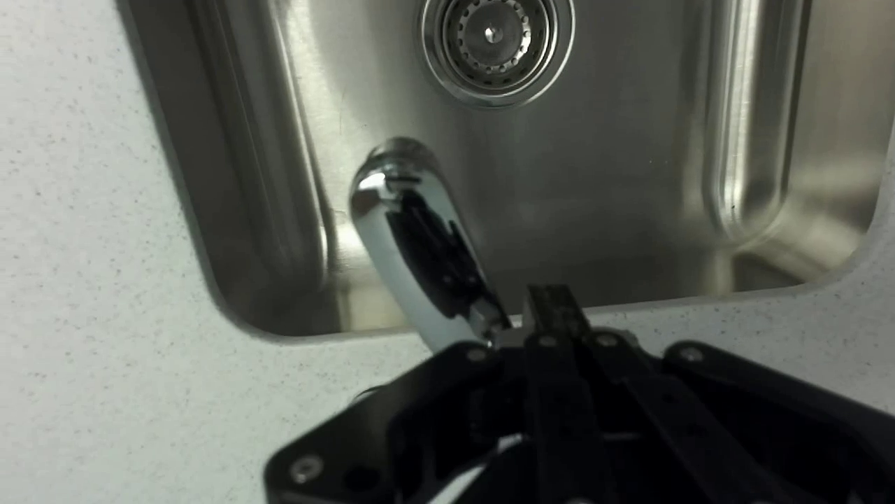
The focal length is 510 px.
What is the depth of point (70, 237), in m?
0.282
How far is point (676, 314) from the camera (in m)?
0.302
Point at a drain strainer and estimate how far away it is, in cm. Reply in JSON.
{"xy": [495, 40], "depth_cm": 40.1}
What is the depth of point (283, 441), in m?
0.336
